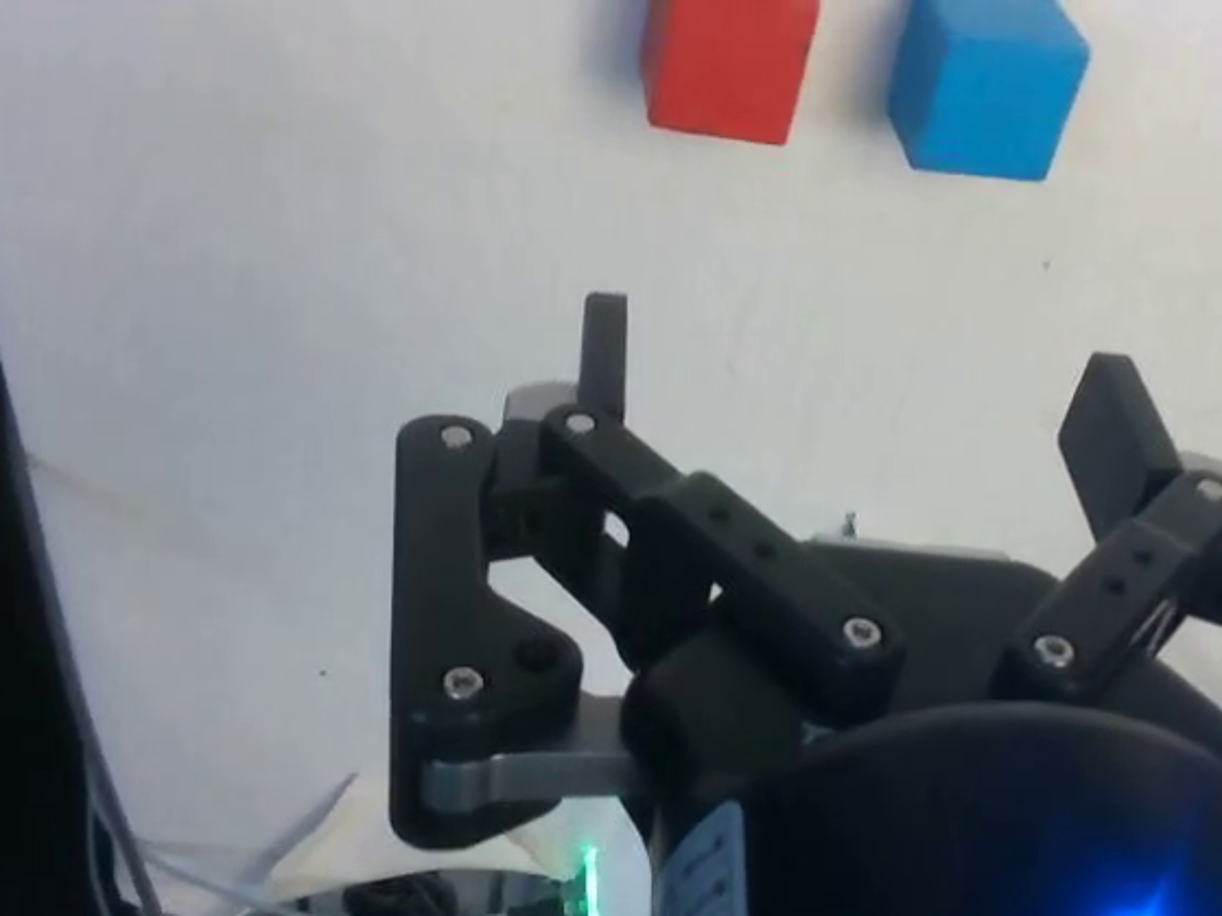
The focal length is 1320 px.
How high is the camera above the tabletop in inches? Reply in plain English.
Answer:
The camera is at 18.6 inches.
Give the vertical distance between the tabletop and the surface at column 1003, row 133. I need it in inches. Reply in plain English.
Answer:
Its height is 2.0 inches.
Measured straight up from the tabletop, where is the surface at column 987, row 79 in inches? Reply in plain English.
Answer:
Its height is 2.0 inches.
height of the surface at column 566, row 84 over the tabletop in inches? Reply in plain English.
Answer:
Its height is 0.0 inches.
